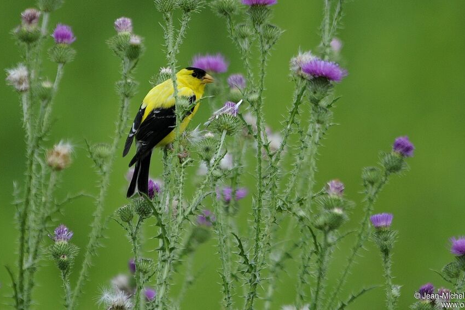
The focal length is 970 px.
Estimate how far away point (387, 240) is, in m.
0.657
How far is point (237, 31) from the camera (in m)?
0.702
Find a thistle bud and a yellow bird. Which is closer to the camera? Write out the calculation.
Thistle bud: pixel (383, 232), depth ≈ 66.3 cm
Yellow bird: pixel (161, 121), depth ≈ 80.8 cm
Comparison: 66.3 < 80.8
Closer to the camera: thistle bud
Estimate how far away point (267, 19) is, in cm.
69.3
